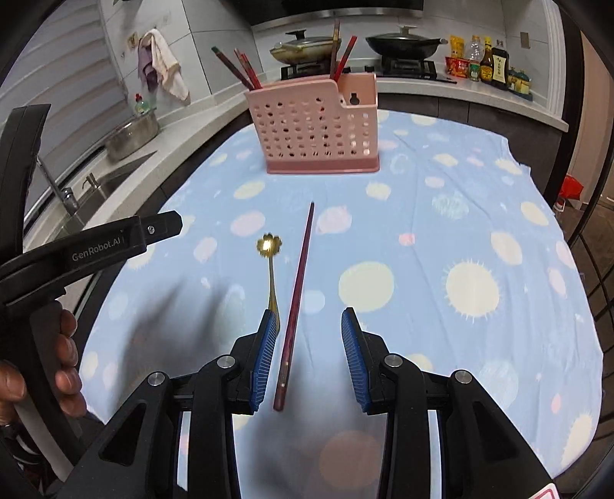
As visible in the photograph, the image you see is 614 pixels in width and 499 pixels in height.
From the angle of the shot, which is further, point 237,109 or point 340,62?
point 237,109

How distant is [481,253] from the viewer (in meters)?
0.21

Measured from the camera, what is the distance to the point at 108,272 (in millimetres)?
311

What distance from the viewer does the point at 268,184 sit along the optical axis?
14.03 inches

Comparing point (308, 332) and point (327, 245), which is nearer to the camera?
point (308, 332)

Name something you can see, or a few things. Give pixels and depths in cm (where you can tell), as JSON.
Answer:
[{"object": "dark red chopstick", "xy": [297, 299], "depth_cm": 21.7}, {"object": "blue spotted cloth", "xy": [480, 230], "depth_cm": 22.8}, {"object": "stove", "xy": [353, 69]}, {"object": "spoon", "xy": [271, 269], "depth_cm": 24.8}]

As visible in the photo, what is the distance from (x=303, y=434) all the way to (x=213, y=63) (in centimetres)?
111.8

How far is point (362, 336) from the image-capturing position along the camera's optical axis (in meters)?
0.09

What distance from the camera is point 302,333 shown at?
195 millimetres

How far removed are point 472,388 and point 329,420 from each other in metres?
0.12

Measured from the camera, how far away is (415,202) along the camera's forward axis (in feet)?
0.90

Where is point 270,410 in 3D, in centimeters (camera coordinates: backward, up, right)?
(-15.6, -11.8, -2.9)

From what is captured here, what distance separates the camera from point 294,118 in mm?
290

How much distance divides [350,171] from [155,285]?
322 millimetres

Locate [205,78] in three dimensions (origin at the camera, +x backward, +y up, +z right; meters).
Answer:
(-0.651, 0.683, -0.394)

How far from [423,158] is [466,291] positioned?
0.26 m

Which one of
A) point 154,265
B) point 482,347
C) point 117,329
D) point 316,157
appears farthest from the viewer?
point 316,157

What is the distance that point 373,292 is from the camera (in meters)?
0.21
